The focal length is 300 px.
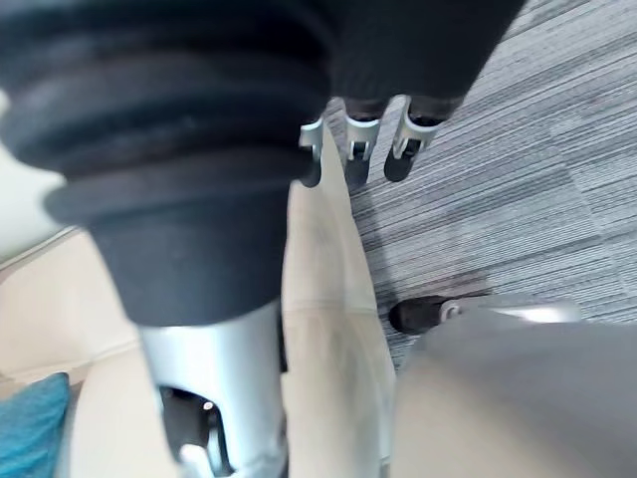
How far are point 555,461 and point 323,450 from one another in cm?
16.4

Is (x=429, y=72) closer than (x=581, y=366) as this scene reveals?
Yes

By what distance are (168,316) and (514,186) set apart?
0.55 m

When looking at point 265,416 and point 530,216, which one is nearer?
point 265,416

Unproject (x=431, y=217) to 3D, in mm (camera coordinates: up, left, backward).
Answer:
(57, -208, -510)

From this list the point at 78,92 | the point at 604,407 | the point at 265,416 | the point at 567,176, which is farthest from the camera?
the point at 567,176

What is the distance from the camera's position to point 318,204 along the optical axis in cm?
32.6

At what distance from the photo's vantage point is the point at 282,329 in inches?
2.77

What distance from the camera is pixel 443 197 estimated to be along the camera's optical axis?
19.96 inches

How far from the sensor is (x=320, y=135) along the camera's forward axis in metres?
0.13

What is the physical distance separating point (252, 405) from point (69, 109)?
0.06 m

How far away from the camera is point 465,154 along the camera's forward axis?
50.4 cm

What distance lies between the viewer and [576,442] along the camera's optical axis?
8.4cm

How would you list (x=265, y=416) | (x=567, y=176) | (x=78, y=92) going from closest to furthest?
(x=78, y=92)
(x=265, y=416)
(x=567, y=176)

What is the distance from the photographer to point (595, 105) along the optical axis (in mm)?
437

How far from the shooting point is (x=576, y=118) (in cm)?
44.4

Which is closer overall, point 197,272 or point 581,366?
point 197,272

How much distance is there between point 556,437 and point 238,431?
0.10m

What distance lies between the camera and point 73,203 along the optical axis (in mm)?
50

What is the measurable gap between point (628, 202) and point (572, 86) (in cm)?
19.7

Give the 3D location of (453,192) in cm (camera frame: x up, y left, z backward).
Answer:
(9.7, -24.1, -50.2)

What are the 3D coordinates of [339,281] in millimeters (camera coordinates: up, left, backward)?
(-32, -32, -317)

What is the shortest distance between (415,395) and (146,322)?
0.10 meters
